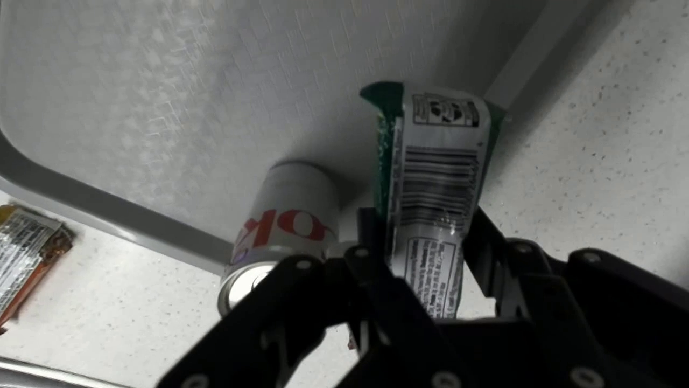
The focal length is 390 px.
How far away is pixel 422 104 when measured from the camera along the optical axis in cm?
13.3

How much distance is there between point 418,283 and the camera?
6.12 inches

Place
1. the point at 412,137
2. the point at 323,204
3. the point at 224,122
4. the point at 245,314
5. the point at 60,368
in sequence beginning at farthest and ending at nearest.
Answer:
1. the point at 60,368
2. the point at 224,122
3. the point at 323,204
4. the point at 412,137
5. the point at 245,314

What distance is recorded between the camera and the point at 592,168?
26.9 centimetres

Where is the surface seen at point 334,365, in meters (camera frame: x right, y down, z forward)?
(-0.012, 0.159, 0.356)

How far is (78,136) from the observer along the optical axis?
25.0cm

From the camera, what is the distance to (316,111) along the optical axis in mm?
244

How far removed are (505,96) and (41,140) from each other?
0.290 meters

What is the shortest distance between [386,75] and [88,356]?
351 millimetres

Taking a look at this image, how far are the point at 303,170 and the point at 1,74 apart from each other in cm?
18.5

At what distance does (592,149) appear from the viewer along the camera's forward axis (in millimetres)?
262

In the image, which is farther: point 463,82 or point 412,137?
point 463,82

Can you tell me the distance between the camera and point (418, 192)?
14.1cm

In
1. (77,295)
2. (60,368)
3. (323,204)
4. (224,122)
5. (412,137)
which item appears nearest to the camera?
(412,137)

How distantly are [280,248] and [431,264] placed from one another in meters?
0.066

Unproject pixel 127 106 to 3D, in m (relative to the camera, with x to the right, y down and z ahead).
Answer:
(-0.135, -0.051, 0.241)

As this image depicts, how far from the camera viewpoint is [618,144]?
26.0 centimetres

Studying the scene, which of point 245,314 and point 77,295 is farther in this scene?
point 77,295

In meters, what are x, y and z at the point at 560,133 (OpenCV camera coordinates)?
(0.139, -0.036, 0.257)

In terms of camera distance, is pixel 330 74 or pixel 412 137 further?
pixel 330 74

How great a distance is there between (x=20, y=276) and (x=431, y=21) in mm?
320

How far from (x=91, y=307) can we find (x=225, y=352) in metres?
0.305

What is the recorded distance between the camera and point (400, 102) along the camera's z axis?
0.134 m
